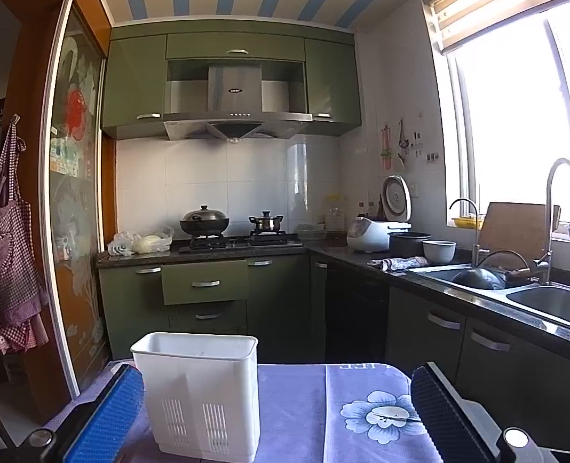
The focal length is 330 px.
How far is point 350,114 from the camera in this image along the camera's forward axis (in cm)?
219.3

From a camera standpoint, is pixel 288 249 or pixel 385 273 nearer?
pixel 385 273

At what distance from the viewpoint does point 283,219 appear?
8.233 feet

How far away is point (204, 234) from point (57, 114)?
116.8 centimetres

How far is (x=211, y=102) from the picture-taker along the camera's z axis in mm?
2028

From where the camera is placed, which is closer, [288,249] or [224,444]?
[224,444]

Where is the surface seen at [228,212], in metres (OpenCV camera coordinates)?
(-0.414, -0.141, 2.393)

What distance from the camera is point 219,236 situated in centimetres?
219.1

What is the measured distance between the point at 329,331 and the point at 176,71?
6.515 feet

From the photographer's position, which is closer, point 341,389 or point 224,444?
point 224,444

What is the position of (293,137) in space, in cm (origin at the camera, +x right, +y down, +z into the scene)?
(7.2, -73.9, 251.4)

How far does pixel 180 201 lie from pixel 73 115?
1045 mm

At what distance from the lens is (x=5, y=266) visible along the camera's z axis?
970mm

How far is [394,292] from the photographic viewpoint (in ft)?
3.584

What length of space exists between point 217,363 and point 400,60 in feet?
6.873

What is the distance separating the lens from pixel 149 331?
5.785ft

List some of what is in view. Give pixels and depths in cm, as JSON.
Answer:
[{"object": "cabinets", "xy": [236, 45], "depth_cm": 196.1}, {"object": "purple-checked apron", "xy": [11, 257], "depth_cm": 99.5}]

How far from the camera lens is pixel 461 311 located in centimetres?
75.3
